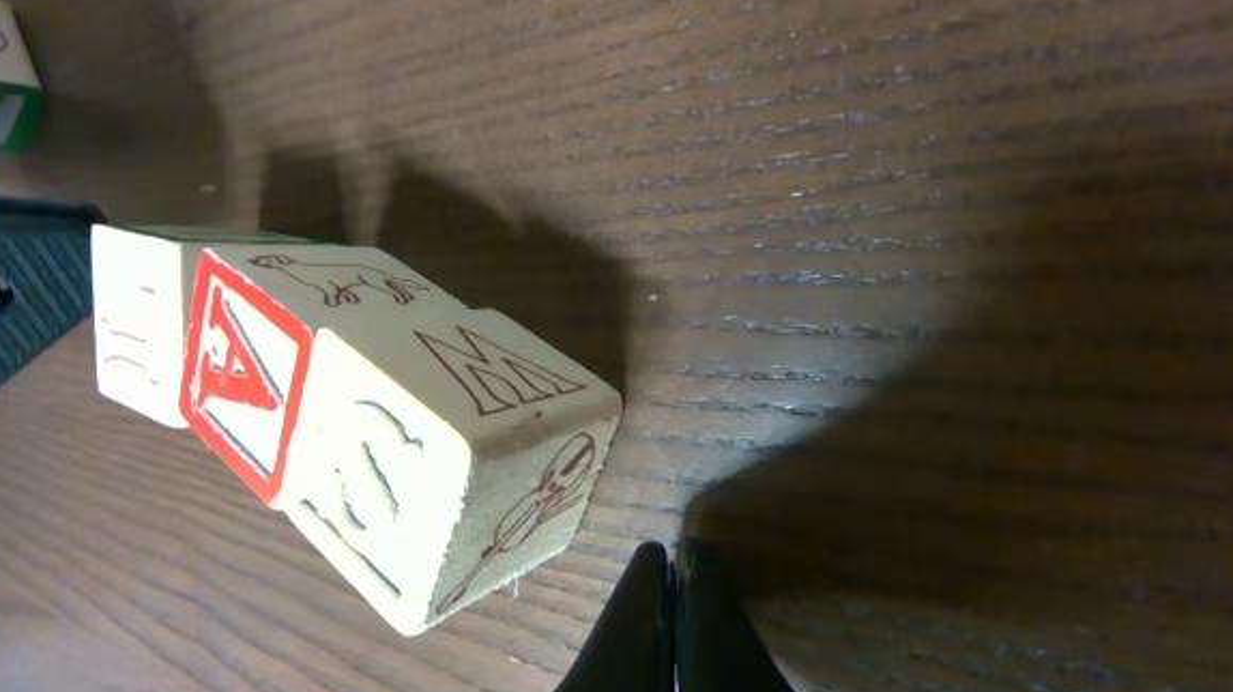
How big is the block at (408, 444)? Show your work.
Physical size: about 6.5 cm
Endpoints: (194, 301), (562, 547)
Apparent size = sqrt((562 - 194)^2 + (547 - 301)^2) = 443 px
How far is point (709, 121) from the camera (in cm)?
9.0
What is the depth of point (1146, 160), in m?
0.067
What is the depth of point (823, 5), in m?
0.081
